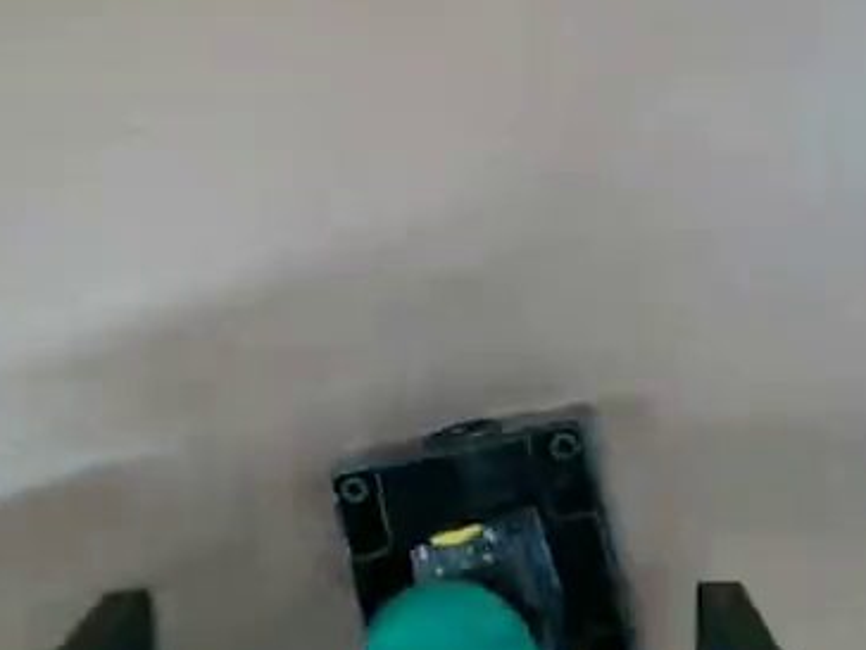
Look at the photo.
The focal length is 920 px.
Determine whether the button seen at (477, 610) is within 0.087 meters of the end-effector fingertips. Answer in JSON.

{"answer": true}

